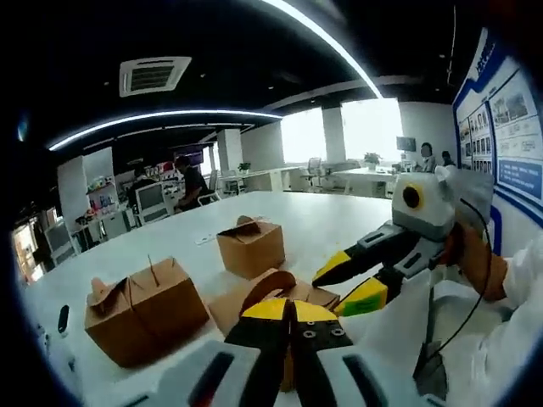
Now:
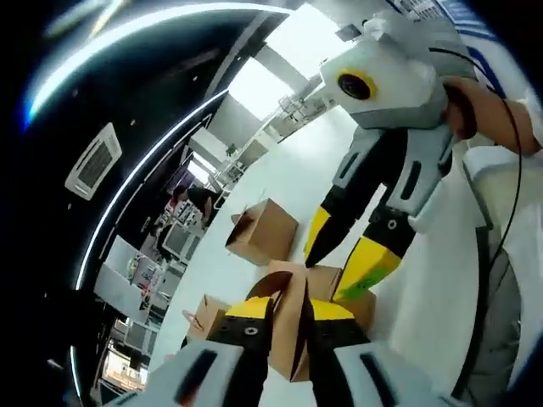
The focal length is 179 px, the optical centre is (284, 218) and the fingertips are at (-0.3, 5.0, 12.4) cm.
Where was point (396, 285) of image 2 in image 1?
[358, 330]
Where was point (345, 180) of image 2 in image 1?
[369, 244]
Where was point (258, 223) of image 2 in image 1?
[263, 237]
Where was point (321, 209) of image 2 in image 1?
[342, 252]
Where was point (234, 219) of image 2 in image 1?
[242, 220]
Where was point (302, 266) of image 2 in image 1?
[305, 283]
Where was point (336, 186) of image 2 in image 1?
[360, 244]
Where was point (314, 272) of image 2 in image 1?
[315, 291]
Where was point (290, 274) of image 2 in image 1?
[294, 284]
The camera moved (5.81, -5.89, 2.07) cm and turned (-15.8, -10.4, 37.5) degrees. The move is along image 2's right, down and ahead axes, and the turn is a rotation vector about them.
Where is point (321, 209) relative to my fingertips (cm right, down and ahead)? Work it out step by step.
Match in image 1: (342, 252)
Lens distortion: small
Without the rotation = (342, 252) rotated by (15.8, 10.4, -37.5) degrees = (373, 149)
Parallax in y = 149 − 209 = -60 px
Pixels from centre = 149 − 218 = -69 px
Depth = (focal length × move down − pixels from centre × move ahead) ÷ parallax = (179 × (-5.89) − (-69) × 2.07) ÷ (-60) = (-1054.31 − (-142.83)) ÷ (-60) = -911.48 ÷ (-60) = 15.2 cm
Right of the camera = (x − centre x) × depth ÷ focal length = (321 − 284) × 15.2 ÷ 179 = 3.1 cm
Down from the camera = (y − centre y) × depth ÷ focal length = (209 − 218) × 15.2 ÷ 179 = -0.8 cm
Offset = (right, down, depth) − fingertips = (3.1, -0.8, 15.2) − (-0.3, 5.0, 12.4) = (3.4, -5.8, 2.8) cm
Between the fingers? no
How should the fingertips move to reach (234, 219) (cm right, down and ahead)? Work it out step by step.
Match in image 1: (242, 220)
Lens distortion: small
Without the rotation = (242, 220) rotated by (15.8, 10.4, -37.5) degrees = (267, 189)
Parallax in x = 267 − 234 = 33 px
Pixels from centre = 267 − 284 = -17 px
Depth = (focal length × move right − pixels from centre × move ahead) ÷ parallax = (179 × 5.81 − (-17) × 2.07) ÷ 33 = (1039.99 − (-35.19)) ÷ 33 = 1075.18 ÷ 33 = 32.6 cm
Right of the camera ≈ -9.4 cm
Down from the camera ≈ 0.1 cm
Offset = (right, down, depth) − fingertips = (-9.4, 0.1, 32.6) − (-0.3, 5.0, 12.4) = (-9.1, -4.9, 20.2) cm
Between the fingers? no
